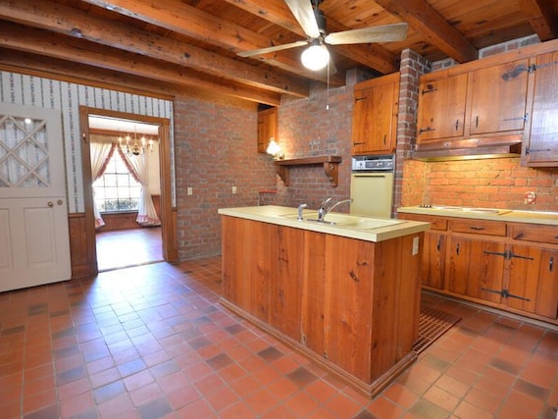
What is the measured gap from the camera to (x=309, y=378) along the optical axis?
1.83m

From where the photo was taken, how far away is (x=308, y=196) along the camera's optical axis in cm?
466

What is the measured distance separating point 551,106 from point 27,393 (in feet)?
14.5

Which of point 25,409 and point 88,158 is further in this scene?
point 88,158

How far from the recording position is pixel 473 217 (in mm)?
2765

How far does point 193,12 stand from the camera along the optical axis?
2.50 meters

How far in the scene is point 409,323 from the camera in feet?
6.48

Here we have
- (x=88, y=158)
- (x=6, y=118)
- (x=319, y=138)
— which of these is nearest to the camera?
(x=6, y=118)

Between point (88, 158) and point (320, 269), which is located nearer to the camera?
point (320, 269)

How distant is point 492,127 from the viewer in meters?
2.81

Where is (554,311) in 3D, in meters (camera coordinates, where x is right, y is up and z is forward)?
(2.31, -0.86, 2.40)

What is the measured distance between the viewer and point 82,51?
9.79 ft

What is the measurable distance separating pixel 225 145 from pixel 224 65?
1.52 metres

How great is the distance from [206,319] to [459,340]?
6.97 ft

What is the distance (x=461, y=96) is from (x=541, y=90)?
64 centimetres

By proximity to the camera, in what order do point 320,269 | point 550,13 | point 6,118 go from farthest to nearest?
point 6,118, point 550,13, point 320,269

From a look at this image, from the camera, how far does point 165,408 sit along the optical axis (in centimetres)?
157

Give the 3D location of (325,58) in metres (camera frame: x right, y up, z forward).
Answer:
(0.34, 1.13, 2.12)

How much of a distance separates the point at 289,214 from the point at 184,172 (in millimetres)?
2515

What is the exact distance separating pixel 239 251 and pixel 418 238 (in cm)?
149

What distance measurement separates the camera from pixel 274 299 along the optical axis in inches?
90.8

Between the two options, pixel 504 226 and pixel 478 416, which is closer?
pixel 478 416

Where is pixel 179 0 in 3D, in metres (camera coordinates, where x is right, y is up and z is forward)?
(-0.86, 1.81, 2.45)
